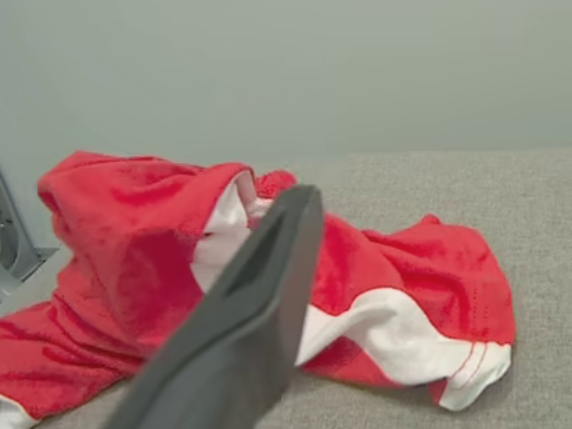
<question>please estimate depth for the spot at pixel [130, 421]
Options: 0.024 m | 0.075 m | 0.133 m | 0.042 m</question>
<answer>0.075 m</answer>
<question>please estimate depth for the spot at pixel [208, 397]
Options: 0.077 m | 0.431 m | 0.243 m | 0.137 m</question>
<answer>0.077 m</answer>
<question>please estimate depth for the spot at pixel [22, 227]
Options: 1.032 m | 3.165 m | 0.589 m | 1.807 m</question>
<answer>1.032 m</answer>
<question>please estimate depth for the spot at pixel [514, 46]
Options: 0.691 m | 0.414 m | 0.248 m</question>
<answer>0.691 m</answer>
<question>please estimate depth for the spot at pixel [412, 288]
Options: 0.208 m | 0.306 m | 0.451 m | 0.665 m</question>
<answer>0.306 m</answer>
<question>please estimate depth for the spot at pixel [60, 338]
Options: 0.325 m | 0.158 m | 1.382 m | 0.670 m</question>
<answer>0.325 m</answer>
